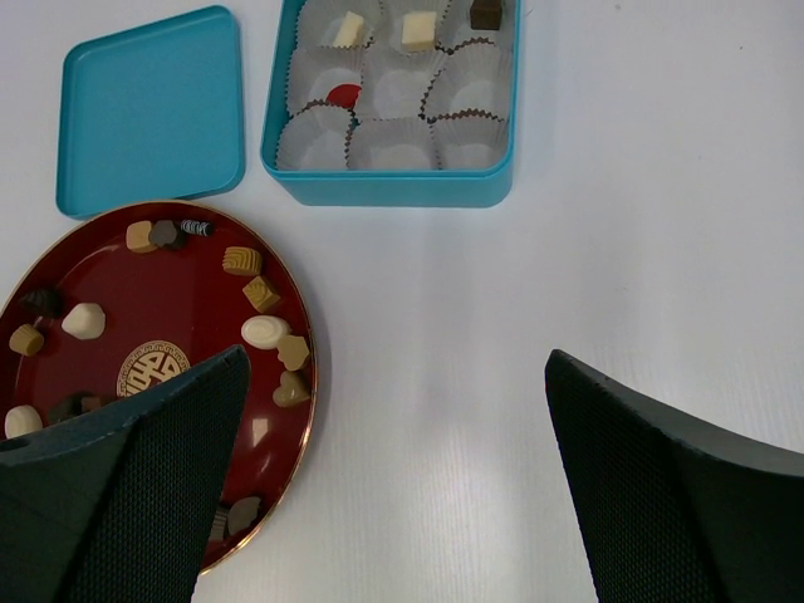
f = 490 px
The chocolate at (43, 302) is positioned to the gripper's left.
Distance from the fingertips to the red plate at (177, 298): 32.6 cm.
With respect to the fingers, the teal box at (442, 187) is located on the right.
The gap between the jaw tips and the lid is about 44.9 cm.
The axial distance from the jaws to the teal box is 20.4 cm.
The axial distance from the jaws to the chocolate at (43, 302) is 18.3 cm.
